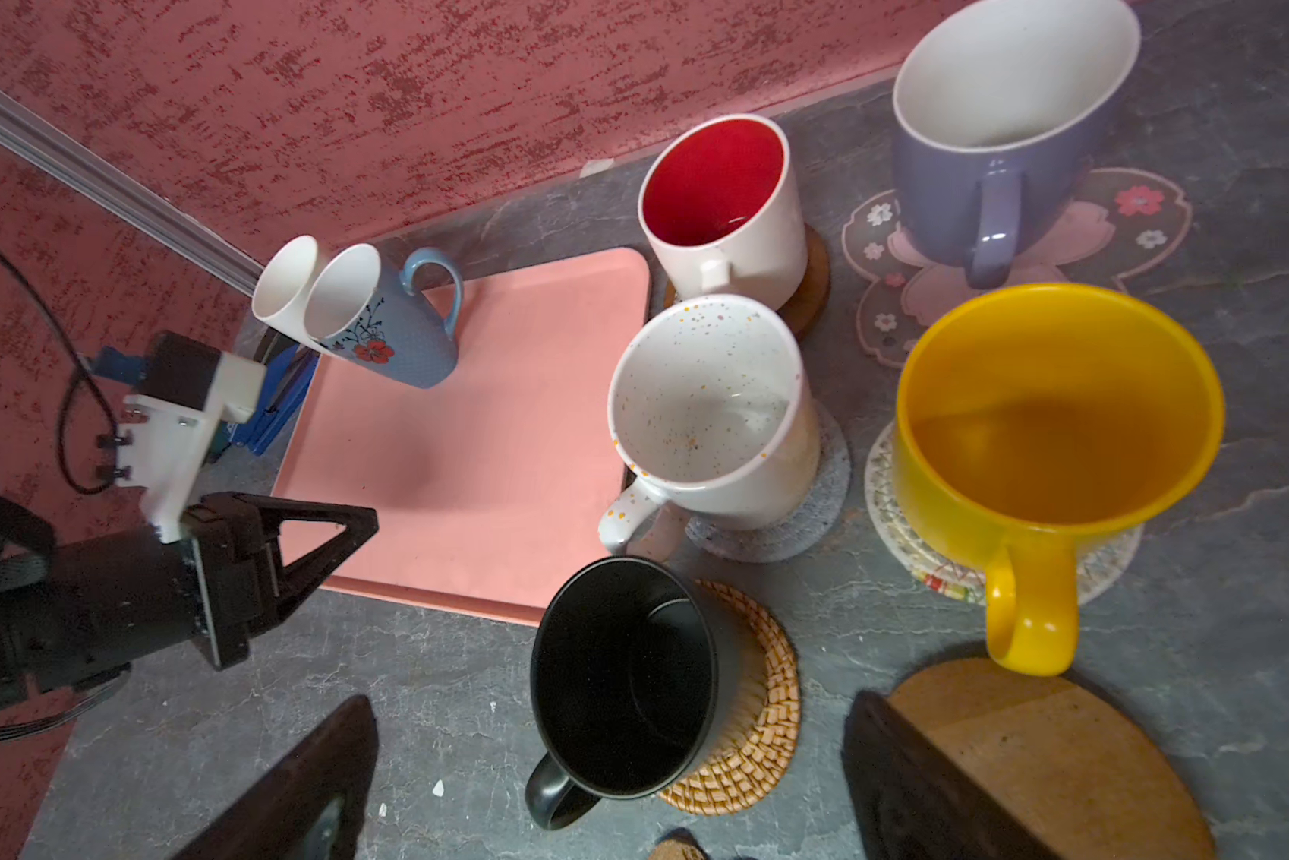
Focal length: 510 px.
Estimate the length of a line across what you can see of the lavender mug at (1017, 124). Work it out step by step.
Actual size ≈ 9.3 cm
Edges: (908, 56), (1087, 168)
Size in pixels = √((1087 − 908)² + (168 − 56)²) = 211 px
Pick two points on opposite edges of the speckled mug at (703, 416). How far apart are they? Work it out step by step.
Actual size ≈ 8.9 cm
Edges: (611, 434), (810, 397)
Size in pixels = √((810 − 611)² + (434 − 397)²) = 202 px
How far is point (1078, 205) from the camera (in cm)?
27.2
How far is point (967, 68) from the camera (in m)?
0.26
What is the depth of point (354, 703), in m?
0.09
